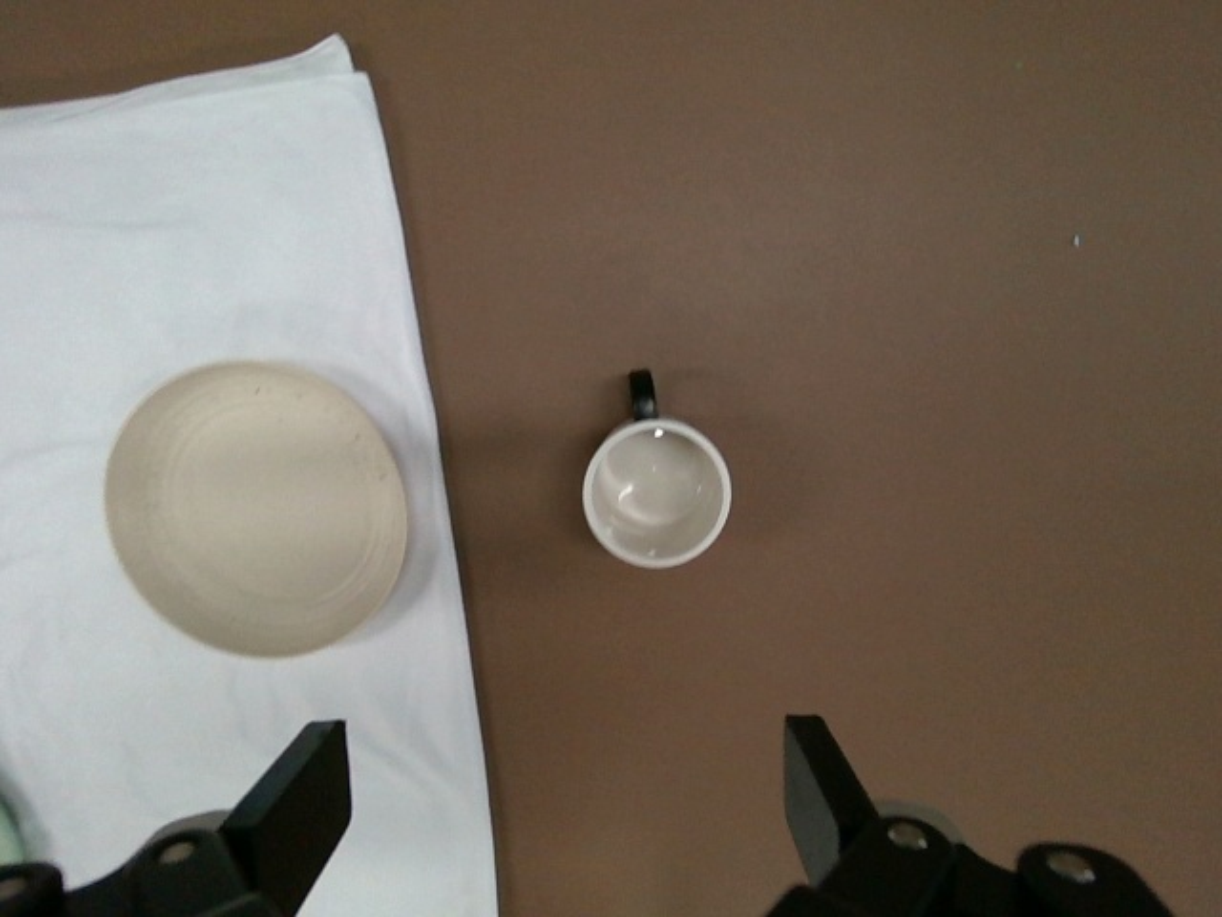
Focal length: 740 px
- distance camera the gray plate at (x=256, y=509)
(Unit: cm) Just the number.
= 56.3
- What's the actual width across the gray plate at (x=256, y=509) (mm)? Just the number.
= 220
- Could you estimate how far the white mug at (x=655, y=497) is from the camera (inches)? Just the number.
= 22.1
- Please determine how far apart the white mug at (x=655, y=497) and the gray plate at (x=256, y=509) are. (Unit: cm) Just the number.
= 30.5
